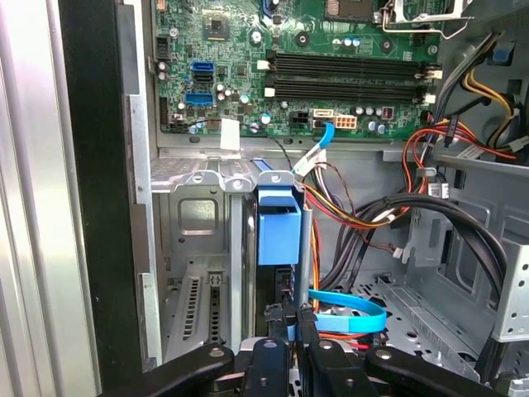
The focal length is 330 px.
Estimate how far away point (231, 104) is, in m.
0.28
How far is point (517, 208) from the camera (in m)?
0.22
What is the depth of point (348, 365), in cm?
9.8
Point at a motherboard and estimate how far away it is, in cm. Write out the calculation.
Location: (285, 68)
Edge pixels: (156, 69), (440, 69)
Size in the image = 440 − 156 = 284 px
True size ≈ 24.6 cm
Distance from the camera = focal length × true size / size in the image = 330 × 24.6 / 284 = 28.6 cm
